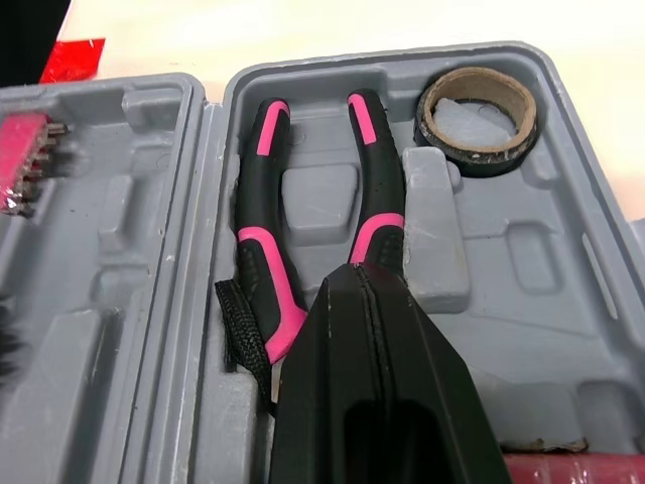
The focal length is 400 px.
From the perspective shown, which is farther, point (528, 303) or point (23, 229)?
point (23, 229)

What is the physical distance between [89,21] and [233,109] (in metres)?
0.133

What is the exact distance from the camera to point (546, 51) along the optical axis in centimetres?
15.2

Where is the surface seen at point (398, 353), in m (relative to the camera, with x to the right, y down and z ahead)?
(0.012, 0.017, 0.061)

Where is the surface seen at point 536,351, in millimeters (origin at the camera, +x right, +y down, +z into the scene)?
(55, 28, 101)

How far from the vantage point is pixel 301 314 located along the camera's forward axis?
103 mm

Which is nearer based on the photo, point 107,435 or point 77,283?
point 107,435

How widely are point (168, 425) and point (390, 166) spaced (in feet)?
0.308

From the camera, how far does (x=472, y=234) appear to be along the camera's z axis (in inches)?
4.70

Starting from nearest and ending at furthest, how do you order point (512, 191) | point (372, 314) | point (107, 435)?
1. point (372, 314)
2. point (107, 435)
3. point (512, 191)

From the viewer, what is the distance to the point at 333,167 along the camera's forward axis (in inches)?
5.31

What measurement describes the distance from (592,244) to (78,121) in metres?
0.188

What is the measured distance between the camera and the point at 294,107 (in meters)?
0.153

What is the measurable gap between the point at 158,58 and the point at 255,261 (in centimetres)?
12.7

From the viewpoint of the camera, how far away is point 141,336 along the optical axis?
10.1cm

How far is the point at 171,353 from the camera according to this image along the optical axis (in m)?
0.100

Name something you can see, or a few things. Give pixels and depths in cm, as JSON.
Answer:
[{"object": "pink-and-black pliers", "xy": [264, 251], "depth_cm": 11.2}, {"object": "tape roll", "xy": [477, 121], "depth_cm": 13.5}]

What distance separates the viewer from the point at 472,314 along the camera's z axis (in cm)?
10.8
